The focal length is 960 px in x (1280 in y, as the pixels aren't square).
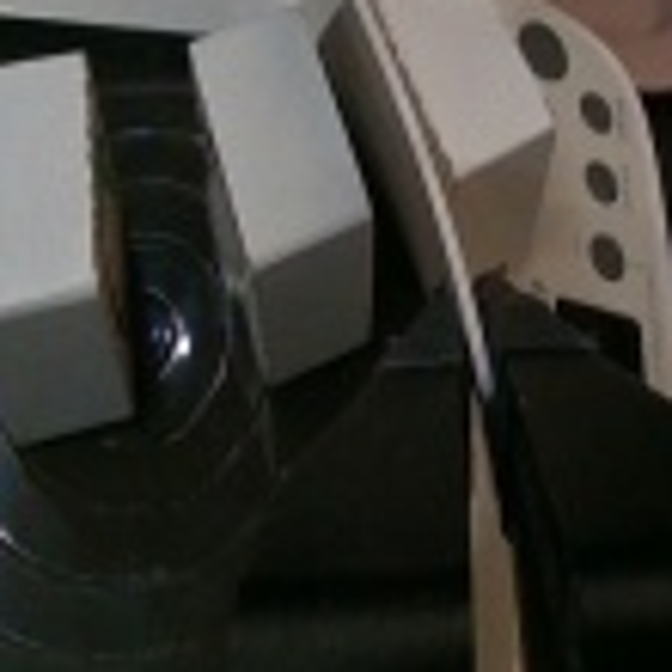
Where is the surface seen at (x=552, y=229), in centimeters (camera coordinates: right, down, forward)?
(4.6, -1.7, 20.0)

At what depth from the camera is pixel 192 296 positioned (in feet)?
0.631

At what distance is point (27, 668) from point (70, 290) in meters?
0.052

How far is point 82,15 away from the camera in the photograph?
21.4 cm

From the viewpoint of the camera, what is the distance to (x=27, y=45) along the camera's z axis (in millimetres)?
212

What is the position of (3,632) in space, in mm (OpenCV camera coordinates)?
(-55, 37, 172)

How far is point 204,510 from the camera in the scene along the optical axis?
17.8 centimetres

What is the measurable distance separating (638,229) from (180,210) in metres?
0.098

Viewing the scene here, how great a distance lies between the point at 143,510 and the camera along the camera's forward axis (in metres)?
0.178

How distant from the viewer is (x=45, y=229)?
15.0 centimetres

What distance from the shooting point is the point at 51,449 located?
18.2 cm

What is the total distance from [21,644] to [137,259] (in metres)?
0.056

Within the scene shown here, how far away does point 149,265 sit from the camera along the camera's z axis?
7.63 inches

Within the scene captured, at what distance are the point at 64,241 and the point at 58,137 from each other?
0.015 metres

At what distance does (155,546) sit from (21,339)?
0.130ft

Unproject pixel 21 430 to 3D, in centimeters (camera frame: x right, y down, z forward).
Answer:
(-5.3, 1.2, 17.1)

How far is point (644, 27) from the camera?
0.838 feet
